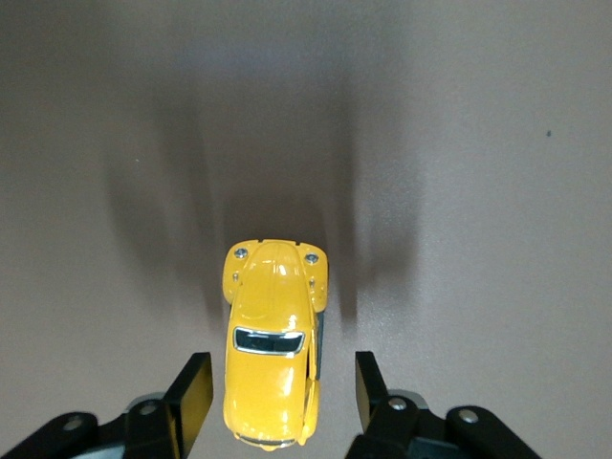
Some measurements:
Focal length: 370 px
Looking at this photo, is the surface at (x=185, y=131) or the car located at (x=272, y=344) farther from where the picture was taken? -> the surface at (x=185, y=131)
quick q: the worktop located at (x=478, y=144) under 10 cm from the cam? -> no
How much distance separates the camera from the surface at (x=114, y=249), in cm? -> ~17 cm
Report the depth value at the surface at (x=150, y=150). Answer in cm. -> ~16 cm
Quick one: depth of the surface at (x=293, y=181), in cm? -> ~16 cm
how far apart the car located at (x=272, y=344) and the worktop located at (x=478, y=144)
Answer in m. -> ~0.12 m
